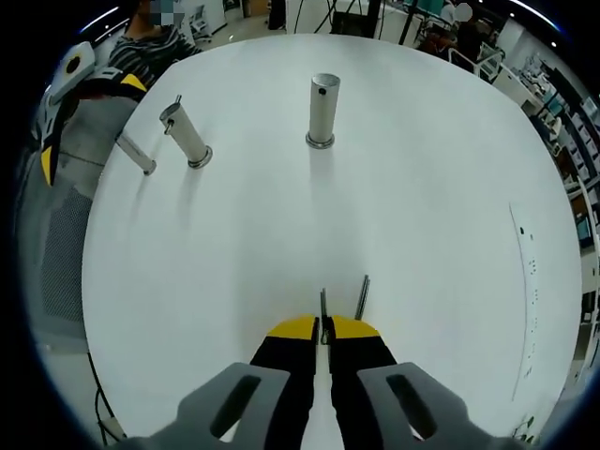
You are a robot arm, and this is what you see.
Q1. 8 cm — is point (197, 163) closer than that to the camera?
A1. No.

Q2. what is distance of point (237, 217) to the camera
A2. 14.3 cm.

Q3. Determine whether point (394, 188) is positioned at a distance of less than 30 cm from the camera.
A3. Yes.

Q4. Looking at this photo, what's the depth of point (245, 227)?
A4. 14.1 cm.

Q5. Judging from the image, how far is point (388, 150) from point (231, 211)?
A5. 14.9 cm.

Q6. Say the depth of point (388, 150).
A6. 16.7 cm.

Q7. Identify whichever of point (231, 211) and point (282, 62) lies farther from the camera.
A7. Point (282, 62).

